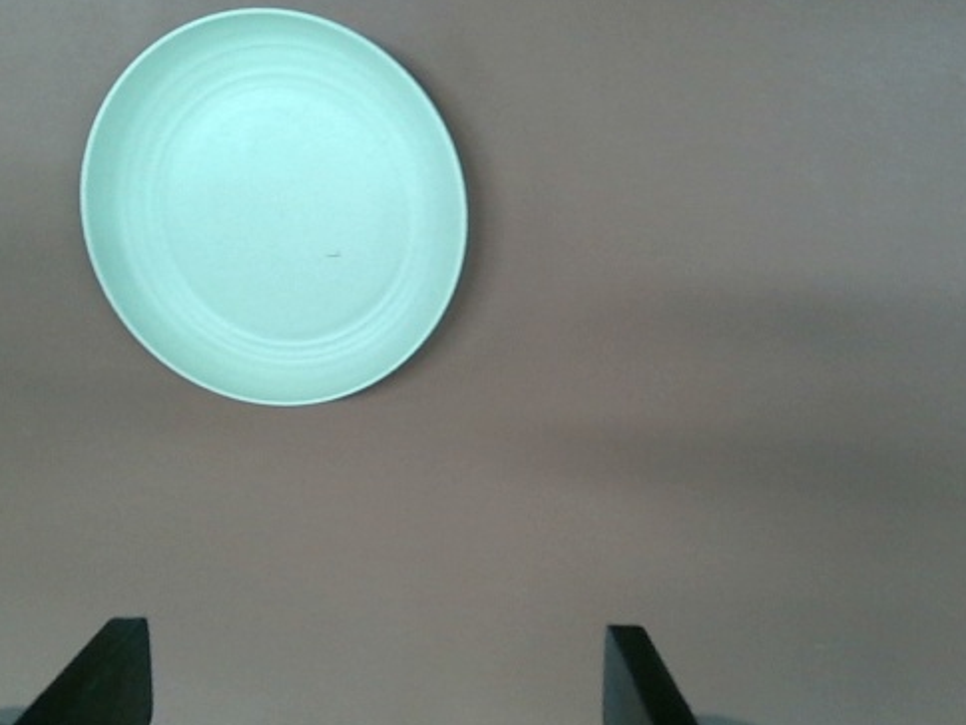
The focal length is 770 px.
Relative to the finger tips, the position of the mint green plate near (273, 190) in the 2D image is higher.
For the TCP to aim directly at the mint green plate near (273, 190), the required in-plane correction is 8.2 centimeters to the left and 12.4 centimeters up.
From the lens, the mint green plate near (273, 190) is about 45.8 centimeters away.
